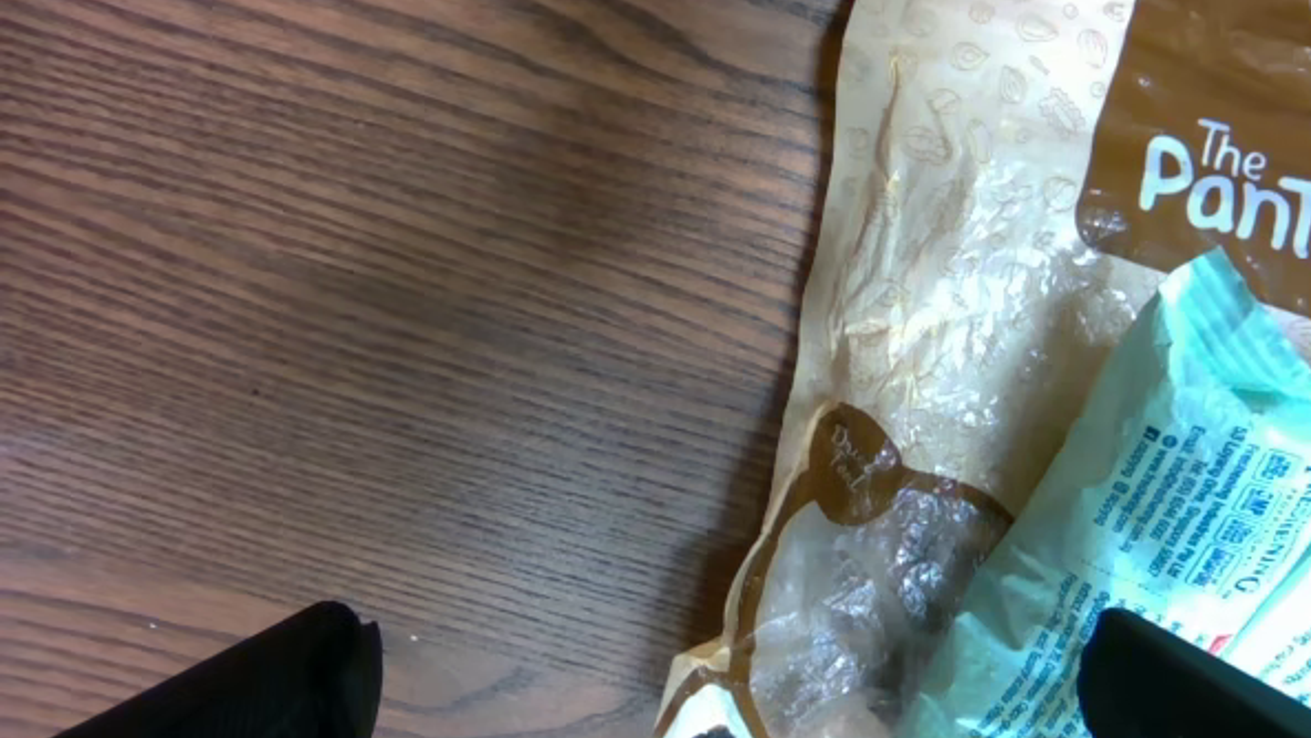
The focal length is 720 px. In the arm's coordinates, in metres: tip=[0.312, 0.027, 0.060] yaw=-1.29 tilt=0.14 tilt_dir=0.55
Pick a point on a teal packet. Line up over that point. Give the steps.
Teal packet: pixel (1217, 502)
Going straight down, the gripper lands at: (718, 443)
Error right in the picture ≈ 0.065 m
Error up in the picture ≈ 0.021 m (as if seen from straight overhead; perspective puts the point's pixel below the landing spot)
Picture right, in the arm's axes = (cos(yaw), sin(yaw)) = (cos(-1.29), sin(-1.29)) = (0.277, -0.961)
Picture up, in the arm's axes = (-sin(yaw), cos(yaw)) = (0.961, 0.277)
Move = error right × picture right + error up × picture up = 0.065 × (0.277, -0.961) + 0.021 × (0.961, 0.277) = (0.038, -0.057) m
Goal = tip + move = (0.312, 0.027) + (0.038, -0.057) = (0.350, -0.030) m
Distance to move = √(0.038² + (-0.057)²) = 0.069 m
Already lined up (within 0.02 m)? 0.069 ≥ 0.02, so no
